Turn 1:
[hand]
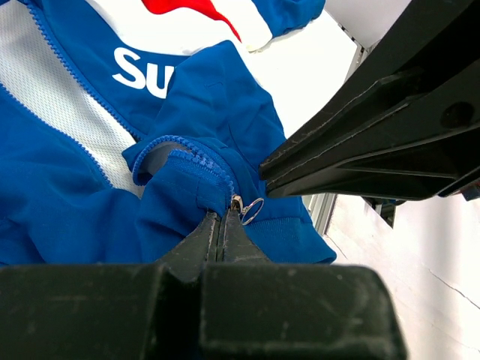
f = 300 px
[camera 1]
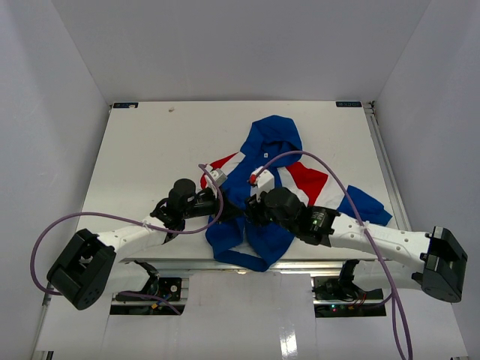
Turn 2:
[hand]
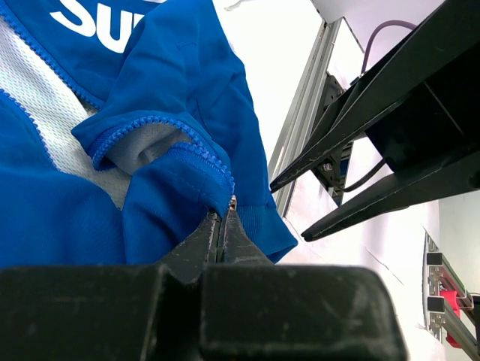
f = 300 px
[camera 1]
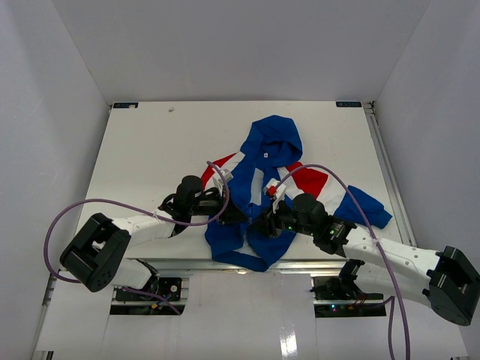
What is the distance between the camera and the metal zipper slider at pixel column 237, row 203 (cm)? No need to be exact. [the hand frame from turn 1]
Roughly 15 cm.
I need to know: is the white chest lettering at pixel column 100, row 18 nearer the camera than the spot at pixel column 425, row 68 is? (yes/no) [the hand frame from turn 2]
No.
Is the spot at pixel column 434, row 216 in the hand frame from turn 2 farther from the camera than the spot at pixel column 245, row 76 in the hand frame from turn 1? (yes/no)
Yes.
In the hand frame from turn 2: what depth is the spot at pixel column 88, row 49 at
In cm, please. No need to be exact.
Roughly 22 cm.
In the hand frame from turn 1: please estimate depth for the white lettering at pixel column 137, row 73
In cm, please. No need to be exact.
Roughly 29 cm.
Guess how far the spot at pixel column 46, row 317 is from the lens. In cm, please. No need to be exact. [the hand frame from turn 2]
Roughly 3 cm.
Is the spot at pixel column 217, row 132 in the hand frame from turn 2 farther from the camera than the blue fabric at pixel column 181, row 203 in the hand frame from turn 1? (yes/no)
Yes.
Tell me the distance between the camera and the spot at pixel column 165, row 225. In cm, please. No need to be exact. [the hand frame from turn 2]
Roughly 14 cm.
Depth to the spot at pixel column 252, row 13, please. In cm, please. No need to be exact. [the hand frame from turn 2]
Roughly 39 cm.
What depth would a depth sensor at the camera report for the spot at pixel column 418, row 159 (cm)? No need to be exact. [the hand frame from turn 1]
Roughly 12 cm.
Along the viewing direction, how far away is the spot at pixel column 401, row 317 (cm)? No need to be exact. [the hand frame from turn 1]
Roughly 38 cm.
